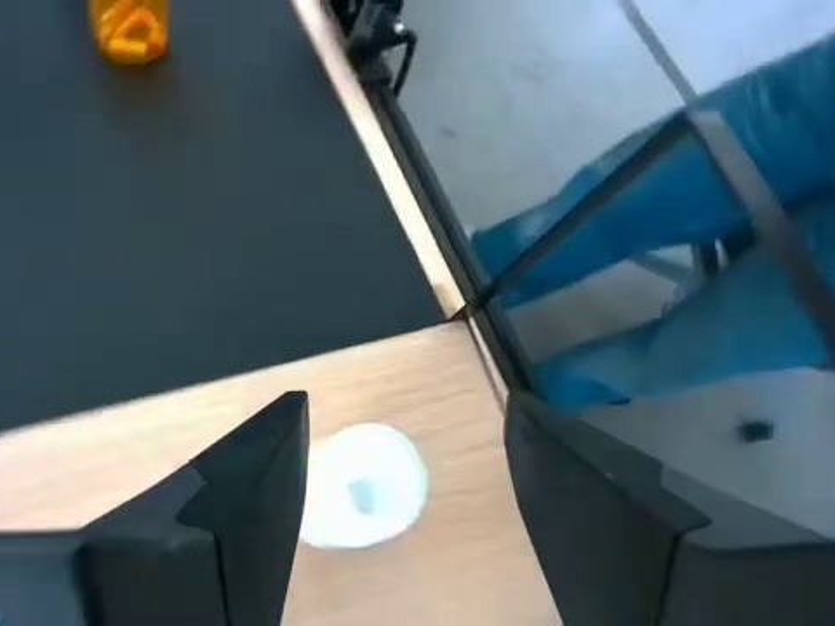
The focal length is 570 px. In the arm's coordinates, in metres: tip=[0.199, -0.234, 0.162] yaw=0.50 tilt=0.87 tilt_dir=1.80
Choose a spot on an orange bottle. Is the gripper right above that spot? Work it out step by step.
Orange bottle: at (138, 46)
Going straight down, the gripper lands at: (270, 523)
Error right in the picture ≈ -0.097 m
Error up in the picture ≈ 0.246 m
Picture right, in the arm's axes = (cos(yaw), sin(yaw)) = (cos(0.50), sin(0.50)) = (0.878, 0.479)
Picture up, in the arm's axes = (-sin(yaw), cos(yaw)) = (-0.479, 0.878)
Move = error right · picture right + error up · picture up = -0.097 · (0.878, 0.479) + 0.246 · (-0.479, 0.878) = (-0.203, 0.170) m
Target = tip + move = (0.199, -0.234) + (-0.203, 0.170) = (-0.004, -0.064) m
Length of the move = √((-0.203)² + 0.170²) = 0.265 m
Lined up (within 0.02 m)? 0.265 ≥ 0.02, so no
